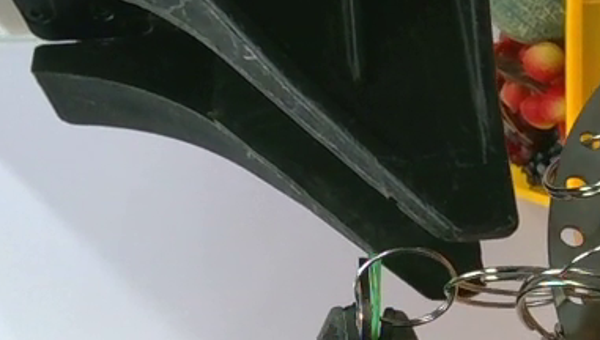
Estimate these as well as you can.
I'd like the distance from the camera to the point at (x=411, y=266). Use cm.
13.7 cm
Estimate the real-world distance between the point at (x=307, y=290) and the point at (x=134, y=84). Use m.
0.647 m
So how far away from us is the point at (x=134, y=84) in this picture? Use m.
0.168 m
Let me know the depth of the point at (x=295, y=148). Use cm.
15.4 cm
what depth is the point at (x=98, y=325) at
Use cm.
80.0 cm
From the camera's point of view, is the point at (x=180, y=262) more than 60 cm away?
yes
